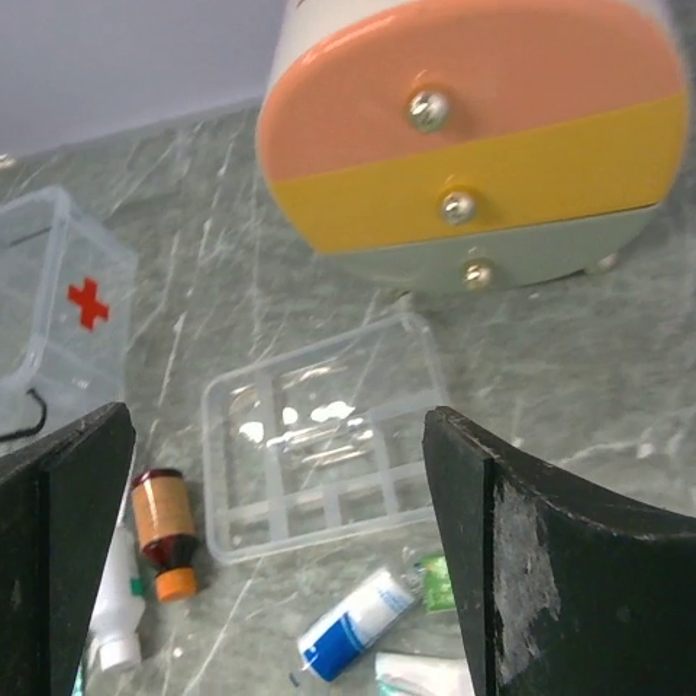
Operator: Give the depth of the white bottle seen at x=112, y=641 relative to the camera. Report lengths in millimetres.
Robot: 428
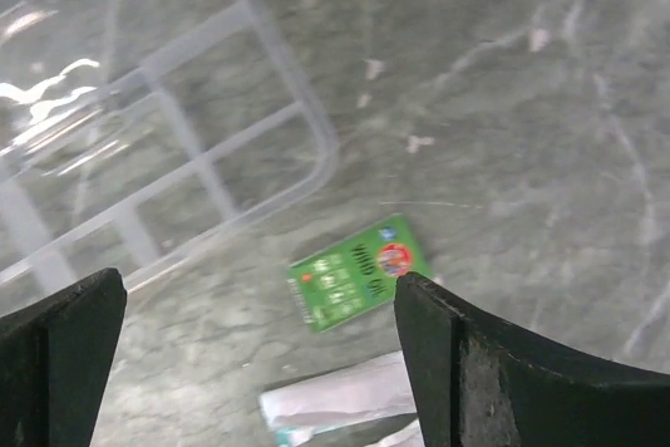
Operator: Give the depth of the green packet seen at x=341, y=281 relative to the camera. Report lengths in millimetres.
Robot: 221
